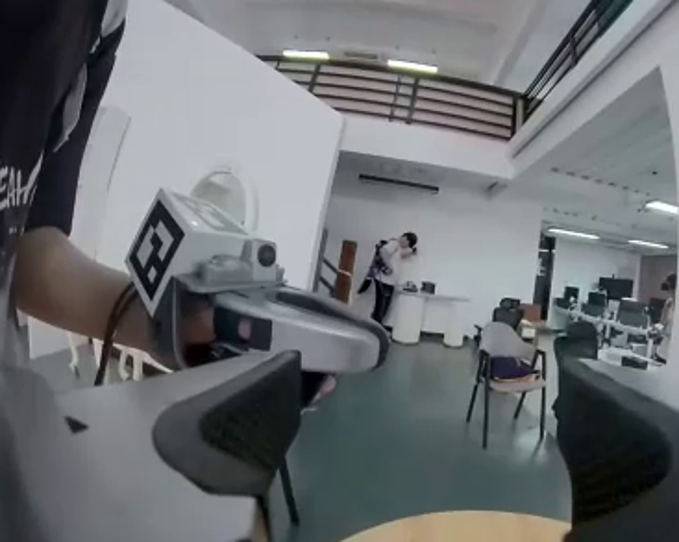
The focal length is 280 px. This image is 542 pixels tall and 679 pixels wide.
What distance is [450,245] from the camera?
427.2 cm

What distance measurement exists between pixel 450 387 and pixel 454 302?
5.909 ft

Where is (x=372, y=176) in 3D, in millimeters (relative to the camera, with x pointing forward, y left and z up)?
(4341, -493, 1512)

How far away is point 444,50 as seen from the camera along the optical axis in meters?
5.149

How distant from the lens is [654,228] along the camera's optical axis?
3220 mm

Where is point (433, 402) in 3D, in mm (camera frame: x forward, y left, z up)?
(2369, -787, -1213)

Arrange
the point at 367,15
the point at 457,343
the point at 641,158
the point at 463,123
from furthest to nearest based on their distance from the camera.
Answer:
the point at 367,15 → the point at 457,343 → the point at 463,123 → the point at 641,158

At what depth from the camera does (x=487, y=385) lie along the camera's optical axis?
167.7 cm

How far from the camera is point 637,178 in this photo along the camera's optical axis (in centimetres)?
201.9

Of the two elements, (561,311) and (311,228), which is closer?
(311,228)

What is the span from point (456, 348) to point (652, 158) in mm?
3648

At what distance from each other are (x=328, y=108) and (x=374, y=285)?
3.122 m

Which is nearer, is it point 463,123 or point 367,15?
point 463,123

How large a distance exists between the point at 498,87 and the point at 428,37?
348.5 centimetres

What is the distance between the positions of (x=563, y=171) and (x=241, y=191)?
143.57 inches

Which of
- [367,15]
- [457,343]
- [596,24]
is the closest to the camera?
[596,24]

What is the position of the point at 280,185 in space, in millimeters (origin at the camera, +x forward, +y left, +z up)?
(1841, 404, 547)

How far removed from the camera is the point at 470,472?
144.2cm

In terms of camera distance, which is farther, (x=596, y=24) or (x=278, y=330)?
(x=596, y=24)

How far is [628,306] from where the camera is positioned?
130.36 inches

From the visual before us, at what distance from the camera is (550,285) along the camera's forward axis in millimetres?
4380

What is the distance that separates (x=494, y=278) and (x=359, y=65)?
12.961 ft

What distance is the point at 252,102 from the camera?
181.5 centimetres
